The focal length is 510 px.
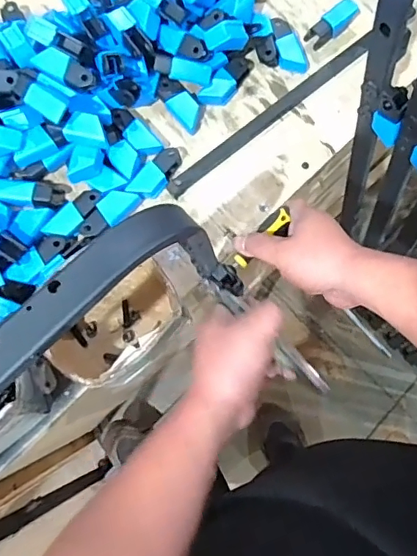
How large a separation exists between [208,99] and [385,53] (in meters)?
0.262

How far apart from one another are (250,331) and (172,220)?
4.65 inches

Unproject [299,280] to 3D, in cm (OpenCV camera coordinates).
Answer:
(8.5, 0.2, 47.2)

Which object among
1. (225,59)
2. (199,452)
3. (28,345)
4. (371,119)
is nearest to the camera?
(28,345)

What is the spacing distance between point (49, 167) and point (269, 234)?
13.03 inches

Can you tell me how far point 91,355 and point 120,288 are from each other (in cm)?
8.9

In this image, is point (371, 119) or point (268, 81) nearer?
point (371, 119)

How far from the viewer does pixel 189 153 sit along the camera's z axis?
0.692m

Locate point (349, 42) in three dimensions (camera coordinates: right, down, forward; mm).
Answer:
(207, -345, 705)

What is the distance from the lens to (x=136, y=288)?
0.657m

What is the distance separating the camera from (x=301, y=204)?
1.692 feet

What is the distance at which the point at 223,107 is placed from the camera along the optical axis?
699mm

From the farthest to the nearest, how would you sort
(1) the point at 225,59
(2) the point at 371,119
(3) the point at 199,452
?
(1) the point at 225,59, (2) the point at 371,119, (3) the point at 199,452

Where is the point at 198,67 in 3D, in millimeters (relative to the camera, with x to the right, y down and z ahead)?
(-13, -277, 651)

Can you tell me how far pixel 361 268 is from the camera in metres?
0.432

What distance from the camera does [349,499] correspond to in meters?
0.349

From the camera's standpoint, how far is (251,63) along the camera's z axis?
2.326ft

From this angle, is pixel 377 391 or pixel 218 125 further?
pixel 377 391

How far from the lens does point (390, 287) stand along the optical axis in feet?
1.363

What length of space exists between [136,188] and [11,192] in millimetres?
166

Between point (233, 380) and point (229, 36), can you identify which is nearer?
point (233, 380)

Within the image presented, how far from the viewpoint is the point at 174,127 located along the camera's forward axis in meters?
0.698

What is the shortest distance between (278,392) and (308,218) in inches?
36.19
